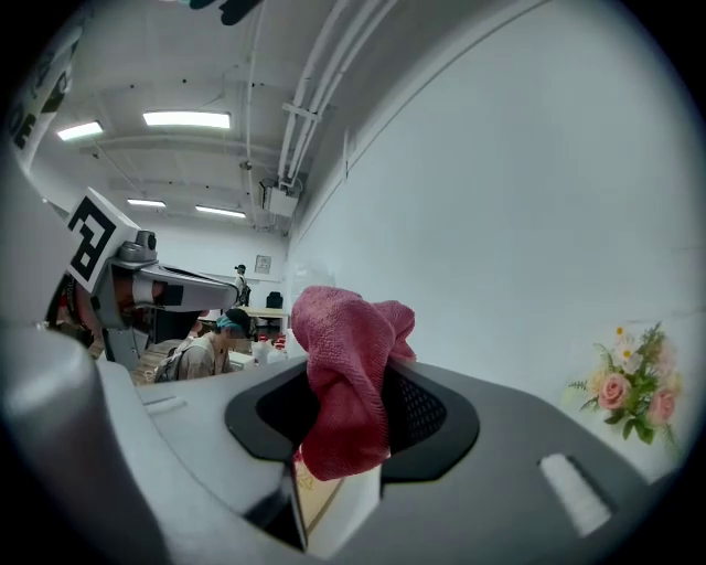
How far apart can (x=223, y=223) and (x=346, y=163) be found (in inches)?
178.74

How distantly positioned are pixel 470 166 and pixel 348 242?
0.795 metres

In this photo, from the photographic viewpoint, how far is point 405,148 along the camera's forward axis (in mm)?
637

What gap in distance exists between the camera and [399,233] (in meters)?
0.640

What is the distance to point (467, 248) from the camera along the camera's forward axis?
0.393 meters

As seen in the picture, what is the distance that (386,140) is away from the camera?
30.66 inches

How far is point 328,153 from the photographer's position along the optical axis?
72.05 inches

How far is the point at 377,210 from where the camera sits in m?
0.797

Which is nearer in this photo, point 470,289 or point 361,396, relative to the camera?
point 361,396

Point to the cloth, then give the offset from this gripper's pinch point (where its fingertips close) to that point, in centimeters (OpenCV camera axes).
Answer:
(338,342), offset (-0.2, -1.8, -2.3)

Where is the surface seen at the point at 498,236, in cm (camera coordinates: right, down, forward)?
(34.3, -9.4, 32.0)

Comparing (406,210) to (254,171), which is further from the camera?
(254,171)

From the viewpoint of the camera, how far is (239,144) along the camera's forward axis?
189.3cm

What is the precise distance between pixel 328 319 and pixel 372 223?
806 millimetres

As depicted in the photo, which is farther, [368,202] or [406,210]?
[368,202]

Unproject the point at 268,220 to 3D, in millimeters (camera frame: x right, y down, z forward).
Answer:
(-2296, -1493, 4035)

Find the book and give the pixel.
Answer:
[319, 500]

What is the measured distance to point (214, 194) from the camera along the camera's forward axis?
2992mm

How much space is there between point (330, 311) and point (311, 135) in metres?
2.018
